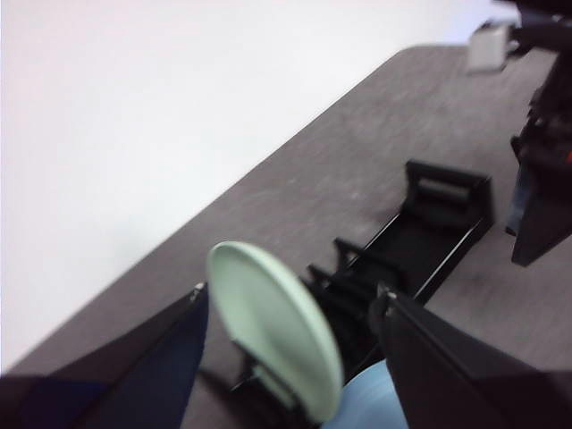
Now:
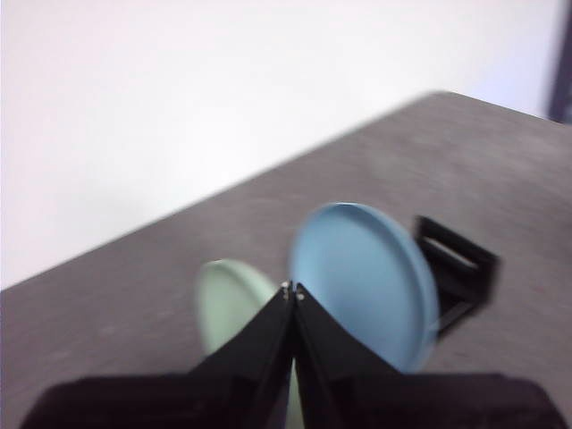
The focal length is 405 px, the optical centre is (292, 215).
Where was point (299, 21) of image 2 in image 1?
[249, 14]
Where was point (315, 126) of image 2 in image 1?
[294, 111]
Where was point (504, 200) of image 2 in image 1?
[490, 128]
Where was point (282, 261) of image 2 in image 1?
[290, 242]
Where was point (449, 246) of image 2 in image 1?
[439, 182]
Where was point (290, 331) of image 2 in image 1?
on the gripper
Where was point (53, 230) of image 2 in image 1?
[72, 270]
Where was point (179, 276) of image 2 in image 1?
[197, 282]
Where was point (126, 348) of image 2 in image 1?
hidden
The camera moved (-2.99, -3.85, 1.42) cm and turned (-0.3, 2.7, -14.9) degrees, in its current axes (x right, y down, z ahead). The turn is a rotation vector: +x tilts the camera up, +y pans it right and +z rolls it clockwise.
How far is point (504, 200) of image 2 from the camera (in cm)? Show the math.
Same point in image 1: (490, 128)
Lens distortion: small
With the camera's turn undone = (490, 128) rotated by (0.3, -2.7, 14.9) degrees = (483, 178)
Disparity in y = 178 − 200 = -22 px
Pixels from centre = 178 − 215 = -37 px
Depth = (focal length × move down − pixels from centre × move ahead) ÷ disparity = (405 × (-3.85) − (-37) × 1.42) ÷ (-22) = (-1559.25 − (-52.54)) ÷ (-22) = -1506.71 ÷ (-22) = 68.5 cm
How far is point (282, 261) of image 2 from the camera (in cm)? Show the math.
Same point in image 1: (290, 242)
Lens distortion: small
With the camera's turn undone = (290, 242) rotated by (0.3, -2.7, 14.9) degrees = (264, 236)
Disparity in y = 236 − 261 = -25 px
Pixels from centre = 236 − 215 = 21 px
Depth = (focal length × move down − pixels from centre × move ahead) ÷ disparity = (405 × (-3.85) − 21 × 1.42) ÷ (-25) = (-1559.25 − 29.82) ÷ (-25) = -1589.07 ÷ (-25) = 63.6 cm
